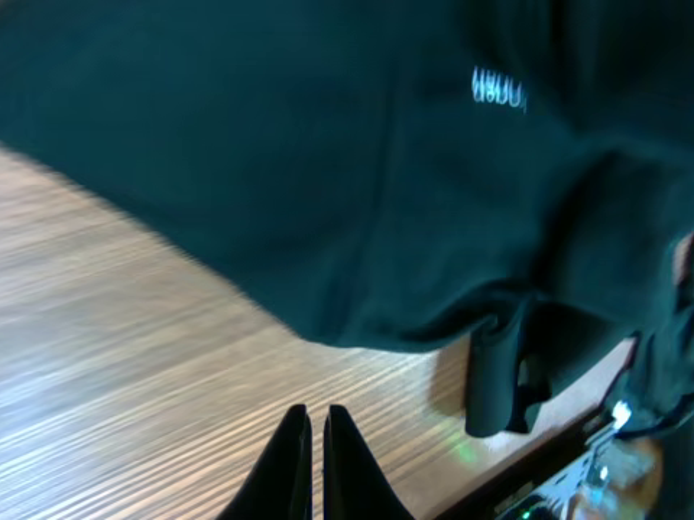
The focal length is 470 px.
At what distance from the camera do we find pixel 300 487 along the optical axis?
0.064 metres

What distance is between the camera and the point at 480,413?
33.0cm

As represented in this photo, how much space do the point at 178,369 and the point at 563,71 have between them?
0.754 ft

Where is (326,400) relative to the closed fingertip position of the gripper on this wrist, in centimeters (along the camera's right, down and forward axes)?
(-0.6, 4.5, 16.6)

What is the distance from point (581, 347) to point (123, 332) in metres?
0.303

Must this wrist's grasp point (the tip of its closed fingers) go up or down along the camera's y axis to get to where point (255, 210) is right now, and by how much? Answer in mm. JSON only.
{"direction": "up", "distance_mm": 54}

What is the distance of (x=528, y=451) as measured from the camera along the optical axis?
1.426 feet

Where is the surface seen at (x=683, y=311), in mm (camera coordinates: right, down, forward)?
(311, 48, 447)

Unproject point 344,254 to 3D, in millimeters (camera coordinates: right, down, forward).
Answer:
(-1, -2, 223)

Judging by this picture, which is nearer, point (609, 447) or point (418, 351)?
point (418, 351)

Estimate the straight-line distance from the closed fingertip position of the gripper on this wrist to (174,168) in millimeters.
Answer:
112

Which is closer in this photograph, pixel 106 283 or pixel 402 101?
pixel 106 283

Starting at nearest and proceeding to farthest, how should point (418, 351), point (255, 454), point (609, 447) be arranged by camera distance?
point (255, 454)
point (418, 351)
point (609, 447)

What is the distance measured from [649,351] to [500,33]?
0.383 metres

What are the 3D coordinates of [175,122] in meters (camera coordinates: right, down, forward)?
(-0.059, -0.048, 0.159)

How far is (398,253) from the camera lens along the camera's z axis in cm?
24.0

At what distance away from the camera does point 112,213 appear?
0.161 m

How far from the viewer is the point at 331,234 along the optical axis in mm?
214

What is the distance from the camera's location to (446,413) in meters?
0.333

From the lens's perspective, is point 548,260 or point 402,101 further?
point 548,260

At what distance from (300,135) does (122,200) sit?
0.233 ft

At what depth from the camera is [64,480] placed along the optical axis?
19.5cm

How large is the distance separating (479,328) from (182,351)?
181 millimetres

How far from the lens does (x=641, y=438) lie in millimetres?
516

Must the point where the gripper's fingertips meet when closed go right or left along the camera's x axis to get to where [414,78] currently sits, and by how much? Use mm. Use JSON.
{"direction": "right", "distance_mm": 35}

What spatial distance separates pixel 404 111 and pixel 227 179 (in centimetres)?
8.3

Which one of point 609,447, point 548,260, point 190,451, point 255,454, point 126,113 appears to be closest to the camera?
point 126,113
